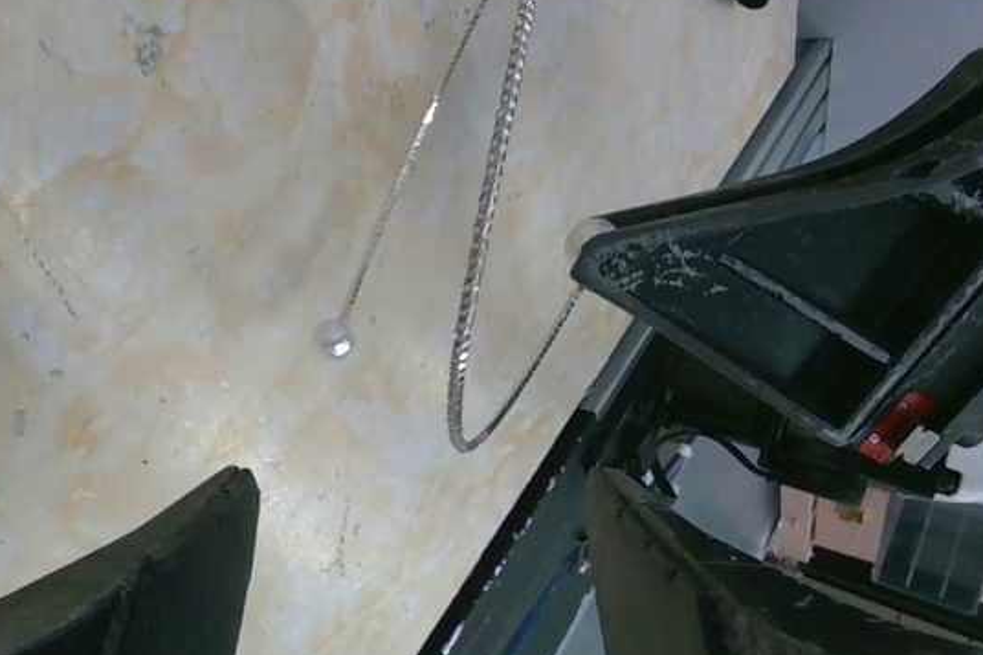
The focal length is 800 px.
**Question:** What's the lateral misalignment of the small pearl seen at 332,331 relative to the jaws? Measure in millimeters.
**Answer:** Left by 27 millimeters.

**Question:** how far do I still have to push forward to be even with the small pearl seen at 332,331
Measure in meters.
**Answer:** 0.093 meters.

